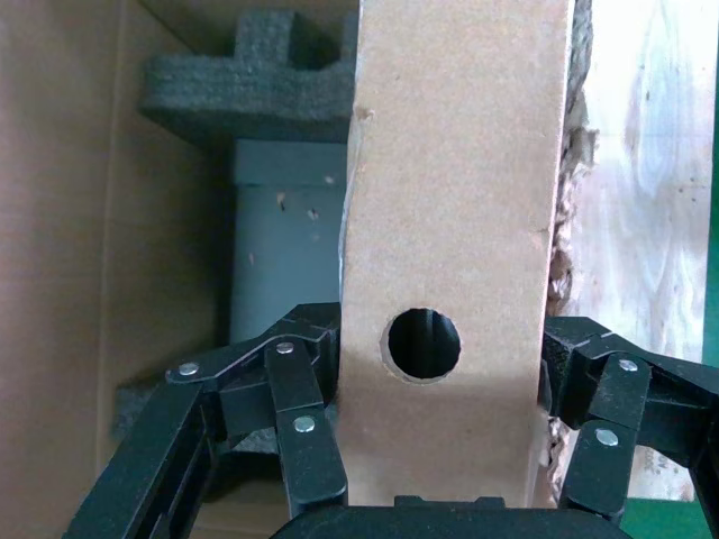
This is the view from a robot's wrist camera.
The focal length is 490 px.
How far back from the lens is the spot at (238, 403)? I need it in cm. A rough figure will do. Around 11cm
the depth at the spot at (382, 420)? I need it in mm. Around 124mm
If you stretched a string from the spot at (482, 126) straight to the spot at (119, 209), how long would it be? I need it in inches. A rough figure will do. Around 13in
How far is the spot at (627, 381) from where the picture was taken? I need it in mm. Around 99mm
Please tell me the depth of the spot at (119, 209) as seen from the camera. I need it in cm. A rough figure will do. Around 38cm
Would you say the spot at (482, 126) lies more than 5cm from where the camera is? Yes
